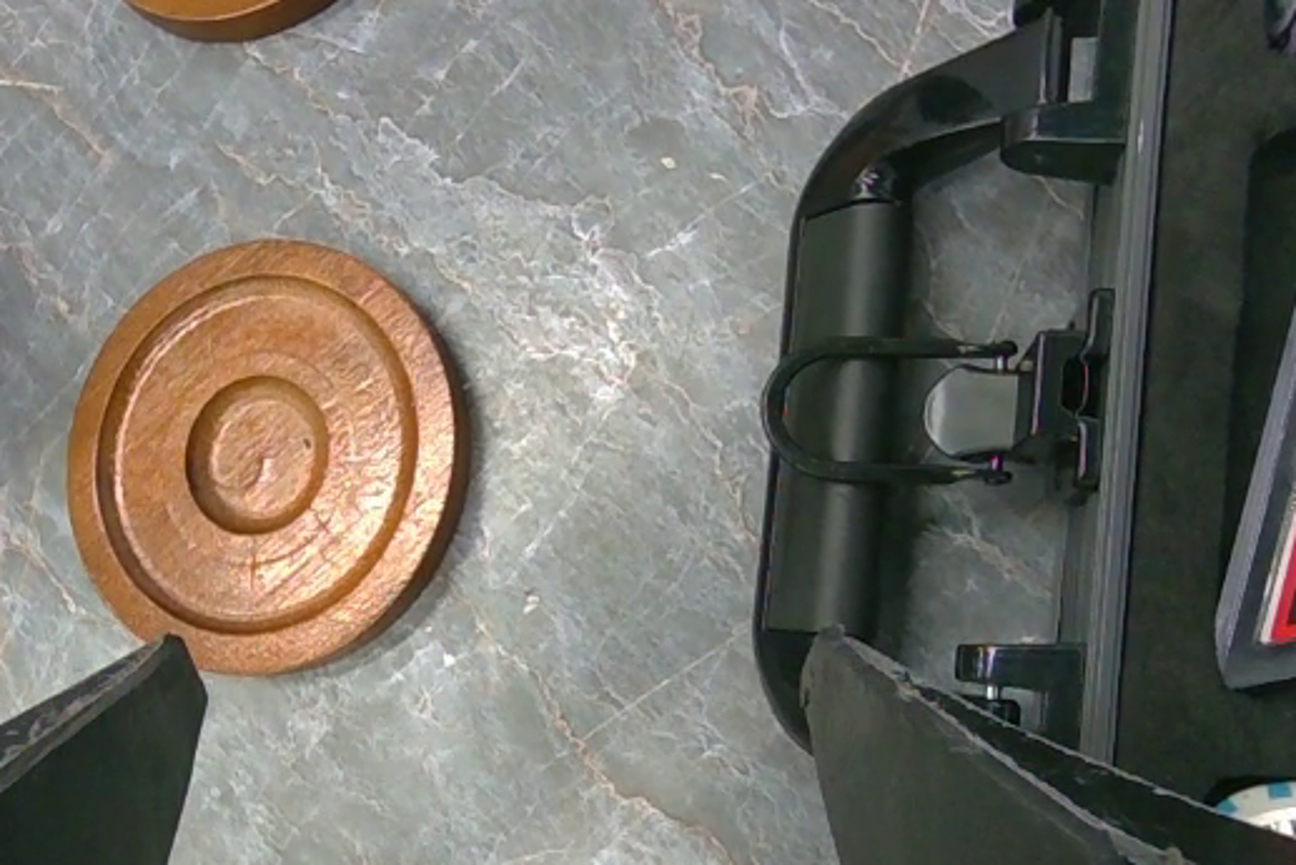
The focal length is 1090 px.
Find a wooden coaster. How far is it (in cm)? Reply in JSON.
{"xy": [269, 422], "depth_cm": 27.5}
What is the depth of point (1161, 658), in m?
0.17
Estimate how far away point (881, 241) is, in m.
0.22
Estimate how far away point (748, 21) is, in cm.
25.5
